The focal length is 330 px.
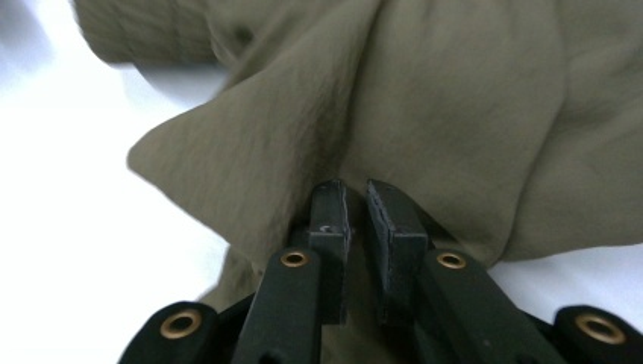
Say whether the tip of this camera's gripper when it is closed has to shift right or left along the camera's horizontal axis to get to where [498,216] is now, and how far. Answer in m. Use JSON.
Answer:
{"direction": "right", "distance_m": 0.039}

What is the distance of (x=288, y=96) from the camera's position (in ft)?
0.294

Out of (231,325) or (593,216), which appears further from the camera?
(593,216)

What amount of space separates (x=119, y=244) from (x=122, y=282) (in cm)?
1.6

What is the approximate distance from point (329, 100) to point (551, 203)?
66 millimetres

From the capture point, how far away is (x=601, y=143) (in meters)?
0.087

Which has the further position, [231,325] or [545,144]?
[545,144]

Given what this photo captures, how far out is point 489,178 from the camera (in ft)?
0.299

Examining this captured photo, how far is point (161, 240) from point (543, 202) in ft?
0.447

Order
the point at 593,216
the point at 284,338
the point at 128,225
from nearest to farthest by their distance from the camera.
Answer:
the point at 284,338 → the point at 593,216 → the point at 128,225

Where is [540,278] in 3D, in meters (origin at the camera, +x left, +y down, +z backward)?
(-0.065, 0.028, -0.096)

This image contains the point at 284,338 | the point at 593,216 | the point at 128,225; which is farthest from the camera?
the point at 128,225

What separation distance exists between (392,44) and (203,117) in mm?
58

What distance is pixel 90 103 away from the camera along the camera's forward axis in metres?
0.171

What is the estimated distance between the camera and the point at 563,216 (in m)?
0.086

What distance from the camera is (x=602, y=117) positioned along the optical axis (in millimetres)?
89

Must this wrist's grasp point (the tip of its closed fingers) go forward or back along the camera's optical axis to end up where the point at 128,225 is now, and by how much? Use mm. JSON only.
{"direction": "forward", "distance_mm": 29}

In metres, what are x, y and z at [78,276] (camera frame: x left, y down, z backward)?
(0.101, 0.039, -0.136)

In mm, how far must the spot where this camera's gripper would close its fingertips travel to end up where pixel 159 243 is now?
81

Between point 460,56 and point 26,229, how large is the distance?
19.1 centimetres

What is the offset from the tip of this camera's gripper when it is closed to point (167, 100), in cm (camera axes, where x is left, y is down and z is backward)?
(8.5, -4.7, -5.1)

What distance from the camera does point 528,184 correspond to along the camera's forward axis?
9.0 centimetres

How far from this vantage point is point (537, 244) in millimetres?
88

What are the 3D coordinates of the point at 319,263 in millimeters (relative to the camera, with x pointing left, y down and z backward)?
(0, 17, -67)

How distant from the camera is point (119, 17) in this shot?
0.119m

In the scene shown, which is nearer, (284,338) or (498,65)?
(284,338)

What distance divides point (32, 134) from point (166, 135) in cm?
13.3
